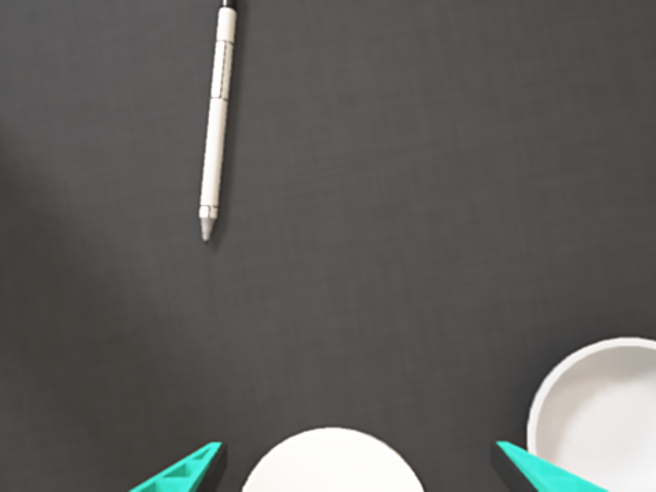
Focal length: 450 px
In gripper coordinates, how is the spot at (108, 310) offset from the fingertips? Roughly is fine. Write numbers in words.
Left by eleven centimetres, up by four centimetres, forward by six centimetres.
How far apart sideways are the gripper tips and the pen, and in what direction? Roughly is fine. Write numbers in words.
Left by six centimetres.
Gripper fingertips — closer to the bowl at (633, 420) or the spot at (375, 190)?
The spot at (375, 190).
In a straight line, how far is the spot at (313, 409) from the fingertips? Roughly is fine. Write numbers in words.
Seven centimetres.
